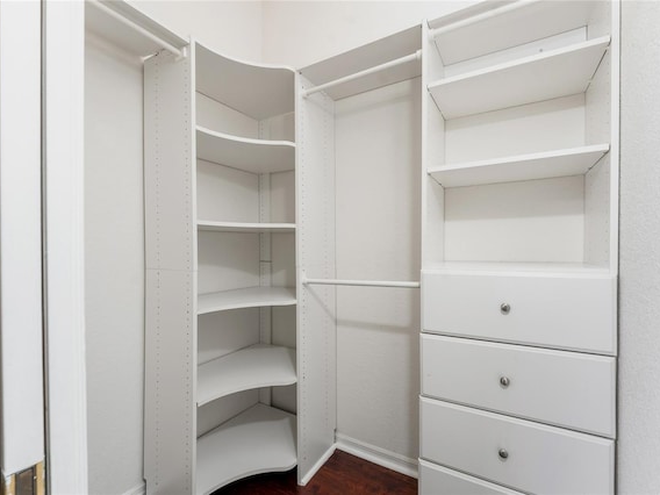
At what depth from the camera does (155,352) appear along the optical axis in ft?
4.69

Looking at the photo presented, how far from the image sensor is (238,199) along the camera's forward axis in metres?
1.88

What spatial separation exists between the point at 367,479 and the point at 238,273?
1.28m

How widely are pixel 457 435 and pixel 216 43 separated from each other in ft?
7.23

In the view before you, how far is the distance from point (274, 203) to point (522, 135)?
1357mm

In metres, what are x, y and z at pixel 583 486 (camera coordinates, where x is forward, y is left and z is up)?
(0.94, -0.78, -0.73)

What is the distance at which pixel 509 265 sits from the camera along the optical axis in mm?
1250

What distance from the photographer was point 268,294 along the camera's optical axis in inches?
67.1

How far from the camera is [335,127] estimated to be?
72.1 inches

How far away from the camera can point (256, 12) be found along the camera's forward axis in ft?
6.66

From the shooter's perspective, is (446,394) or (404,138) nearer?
(446,394)

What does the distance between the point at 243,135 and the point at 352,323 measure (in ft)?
4.21

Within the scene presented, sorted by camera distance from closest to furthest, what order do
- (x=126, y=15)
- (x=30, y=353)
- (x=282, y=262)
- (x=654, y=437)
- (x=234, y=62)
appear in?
(x=30, y=353) < (x=654, y=437) < (x=126, y=15) < (x=234, y=62) < (x=282, y=262)

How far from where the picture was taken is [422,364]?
1.21m

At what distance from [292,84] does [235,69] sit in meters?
0.29

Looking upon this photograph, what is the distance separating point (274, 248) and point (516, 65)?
1.48 metres

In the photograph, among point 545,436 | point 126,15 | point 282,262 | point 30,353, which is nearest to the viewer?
point 30,353

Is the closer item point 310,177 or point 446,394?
point 446,394

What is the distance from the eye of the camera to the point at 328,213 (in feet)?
5.78

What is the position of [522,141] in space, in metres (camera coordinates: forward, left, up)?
(1.35, -0.84, 0.46)

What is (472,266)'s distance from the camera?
4.09 feet

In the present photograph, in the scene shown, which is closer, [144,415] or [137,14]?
[137,14]

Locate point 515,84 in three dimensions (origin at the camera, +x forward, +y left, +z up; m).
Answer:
(1.20, -0.72, 0.63)
